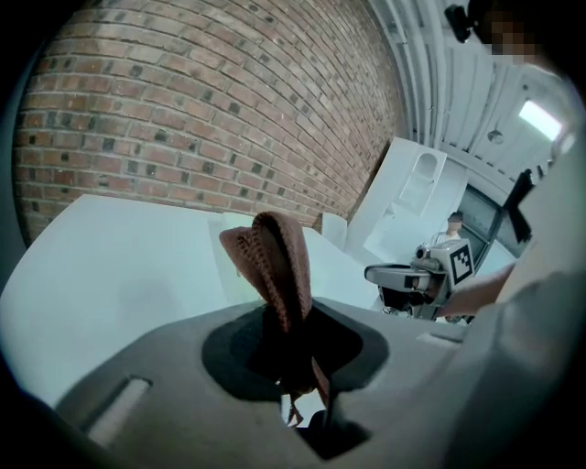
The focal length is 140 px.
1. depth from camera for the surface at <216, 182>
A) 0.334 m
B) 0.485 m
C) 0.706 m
B)
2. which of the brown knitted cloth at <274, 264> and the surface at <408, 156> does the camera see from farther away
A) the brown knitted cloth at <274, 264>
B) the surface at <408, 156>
B)
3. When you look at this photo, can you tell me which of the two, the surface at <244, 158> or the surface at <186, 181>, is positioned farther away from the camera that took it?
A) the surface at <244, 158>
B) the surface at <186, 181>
A)
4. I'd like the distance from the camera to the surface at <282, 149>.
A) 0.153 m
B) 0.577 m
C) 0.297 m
B)
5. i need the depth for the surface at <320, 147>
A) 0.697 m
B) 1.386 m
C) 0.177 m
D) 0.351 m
A)
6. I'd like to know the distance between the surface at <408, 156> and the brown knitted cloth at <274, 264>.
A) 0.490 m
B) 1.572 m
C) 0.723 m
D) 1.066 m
B)
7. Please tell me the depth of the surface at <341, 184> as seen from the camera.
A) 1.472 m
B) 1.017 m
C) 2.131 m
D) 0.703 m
B)
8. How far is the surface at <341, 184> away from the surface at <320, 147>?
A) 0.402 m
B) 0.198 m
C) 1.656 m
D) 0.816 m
A)
